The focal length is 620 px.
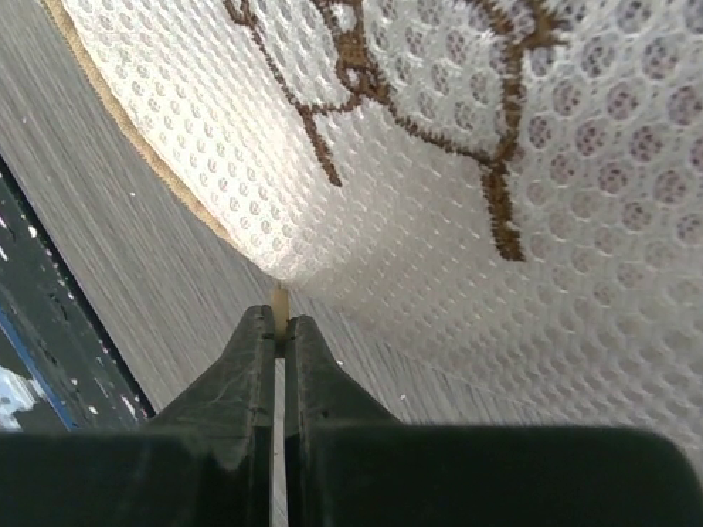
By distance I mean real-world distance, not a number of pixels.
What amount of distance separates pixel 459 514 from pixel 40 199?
24.1 centimetres

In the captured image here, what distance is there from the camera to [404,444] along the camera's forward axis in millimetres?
35

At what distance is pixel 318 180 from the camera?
0.370 feet

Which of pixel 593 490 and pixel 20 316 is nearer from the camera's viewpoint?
pixel 593 490

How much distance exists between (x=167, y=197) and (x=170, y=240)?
0.017 m

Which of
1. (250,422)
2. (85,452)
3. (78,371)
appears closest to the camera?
(85,452)

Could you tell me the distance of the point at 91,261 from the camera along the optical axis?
0.778 feet

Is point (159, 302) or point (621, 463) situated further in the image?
point (159, 302)

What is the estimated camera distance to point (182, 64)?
0.369 feet

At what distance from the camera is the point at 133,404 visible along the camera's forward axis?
0.889 feet

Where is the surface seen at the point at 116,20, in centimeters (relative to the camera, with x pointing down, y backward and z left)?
(-4.6, -11.2, 4.4)

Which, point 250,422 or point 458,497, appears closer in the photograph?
point 458,497

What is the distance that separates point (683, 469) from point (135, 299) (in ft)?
0.739

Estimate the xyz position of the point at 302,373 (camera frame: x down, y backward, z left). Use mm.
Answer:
(18, -103, 8)

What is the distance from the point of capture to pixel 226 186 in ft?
0.432

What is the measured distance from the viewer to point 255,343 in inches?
4.68

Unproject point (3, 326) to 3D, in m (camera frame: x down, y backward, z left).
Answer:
(0.031, -0.283, 0.169)

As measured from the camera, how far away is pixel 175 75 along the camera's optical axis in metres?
0.116

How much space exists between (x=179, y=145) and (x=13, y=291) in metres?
0.187

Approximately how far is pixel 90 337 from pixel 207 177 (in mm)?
163

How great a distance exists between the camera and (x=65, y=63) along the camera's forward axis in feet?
0.641

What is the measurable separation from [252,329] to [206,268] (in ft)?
0.298

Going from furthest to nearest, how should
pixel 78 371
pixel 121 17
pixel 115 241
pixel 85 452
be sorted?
pixel 78 371
pixel 115 241
pixel 121 17
pixel 85 452
